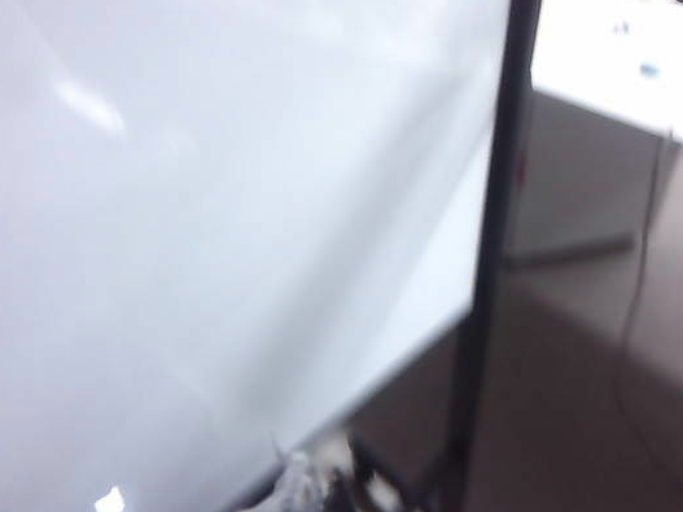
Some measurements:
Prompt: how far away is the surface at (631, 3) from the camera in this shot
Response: 143.0 cm

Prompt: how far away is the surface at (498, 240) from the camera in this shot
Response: 70.6 cm

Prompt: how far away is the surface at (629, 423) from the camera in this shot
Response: 140.9 cm

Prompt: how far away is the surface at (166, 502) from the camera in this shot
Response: 48.9 cm

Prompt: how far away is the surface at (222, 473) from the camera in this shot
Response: 52.7 cm

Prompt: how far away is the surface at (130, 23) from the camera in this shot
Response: 30.5 cm

